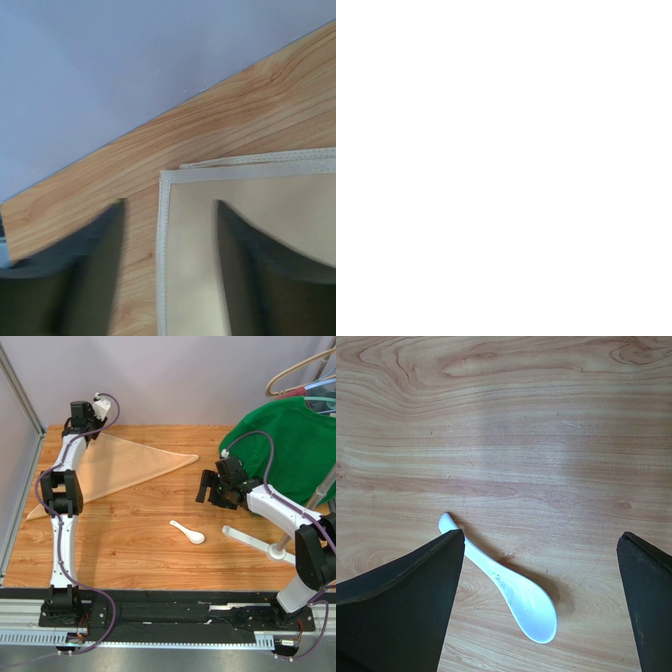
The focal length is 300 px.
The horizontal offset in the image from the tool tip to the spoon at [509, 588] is 26 mm to the left.
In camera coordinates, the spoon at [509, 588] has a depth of 258 mm.
